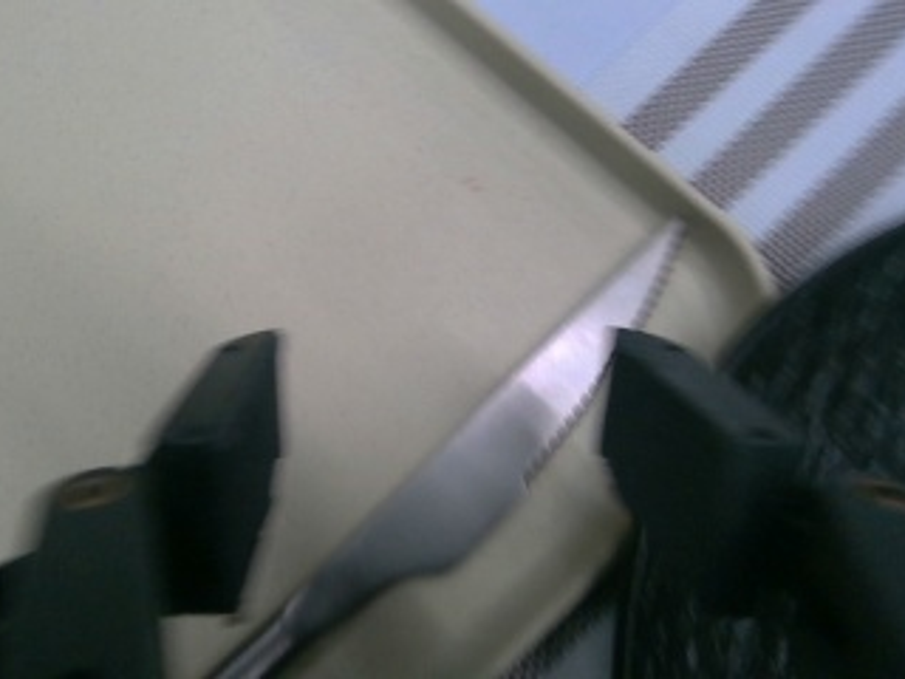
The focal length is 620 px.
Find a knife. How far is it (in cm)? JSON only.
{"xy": [442, 510], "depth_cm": 14.1}
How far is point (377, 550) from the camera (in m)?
0.141
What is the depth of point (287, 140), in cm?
16.4
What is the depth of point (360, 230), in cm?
15.7
